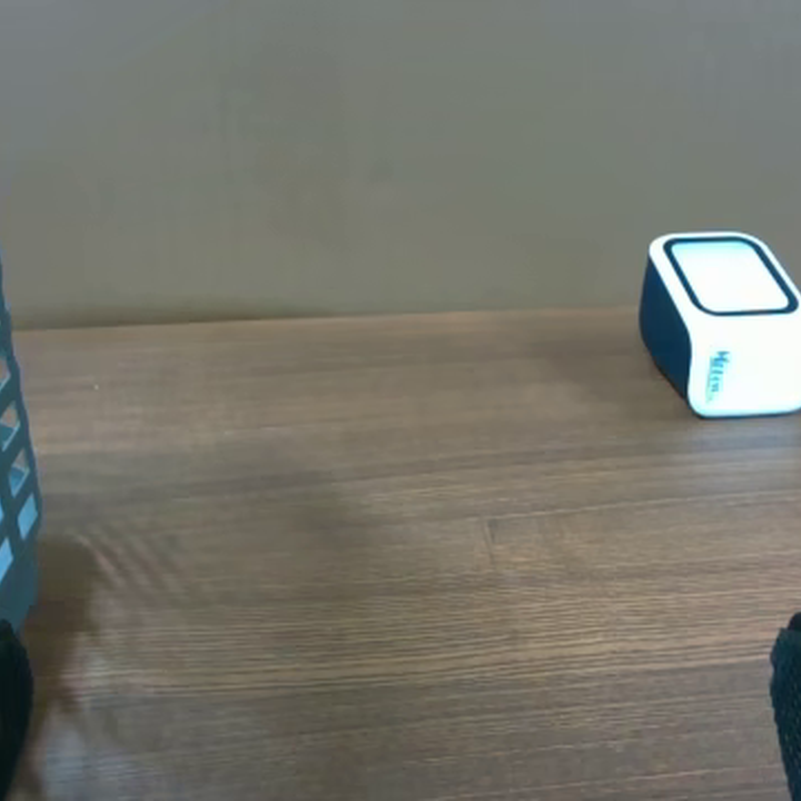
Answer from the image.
Would the small white box at <730, 332> remain out ahead of the end effector after it moves 15 centimetres forward?
=> yes
Is the small white box at <730, 332> sitting left or right of the fingertips?
=> right
